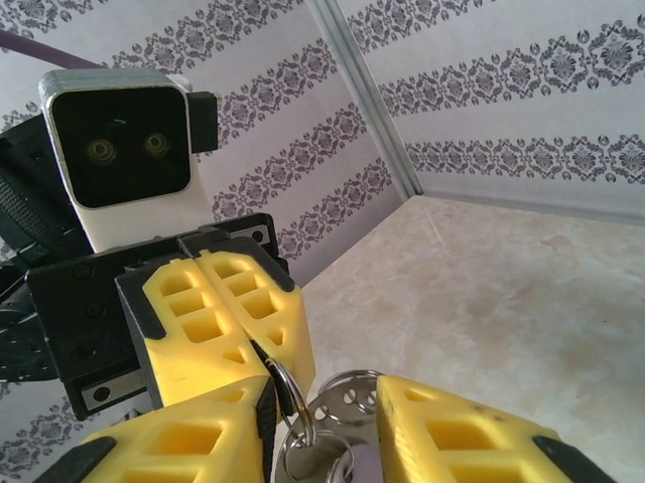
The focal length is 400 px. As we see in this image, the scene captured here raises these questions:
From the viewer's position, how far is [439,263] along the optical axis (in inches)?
24.96

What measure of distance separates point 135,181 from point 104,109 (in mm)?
28

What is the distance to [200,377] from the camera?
0.340 feet

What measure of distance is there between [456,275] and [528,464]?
559 millimetres

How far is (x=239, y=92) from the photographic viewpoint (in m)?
0.712

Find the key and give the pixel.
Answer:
[338, 462]

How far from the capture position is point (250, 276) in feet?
0.451

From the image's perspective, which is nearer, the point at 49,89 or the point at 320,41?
the point at 49,89

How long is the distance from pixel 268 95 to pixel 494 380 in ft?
1.973

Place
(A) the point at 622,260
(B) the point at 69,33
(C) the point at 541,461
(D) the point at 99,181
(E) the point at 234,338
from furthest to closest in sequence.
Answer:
(B) the point at 69,33, (A) the point at 622,260, (D) the point at 99,181, (E) the point at 234,338, (C) the point at 541,461

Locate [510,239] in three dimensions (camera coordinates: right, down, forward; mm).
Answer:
(280, -9, 589)

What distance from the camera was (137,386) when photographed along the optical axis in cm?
16.6

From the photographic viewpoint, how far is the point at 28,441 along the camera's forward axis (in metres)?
0.667

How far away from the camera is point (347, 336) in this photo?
0.603 metres

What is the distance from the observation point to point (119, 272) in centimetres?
14.7

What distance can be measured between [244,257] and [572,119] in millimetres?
538

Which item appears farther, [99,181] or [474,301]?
[474,301]

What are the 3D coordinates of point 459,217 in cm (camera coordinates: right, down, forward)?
(24.4, -5.0, 71.0)
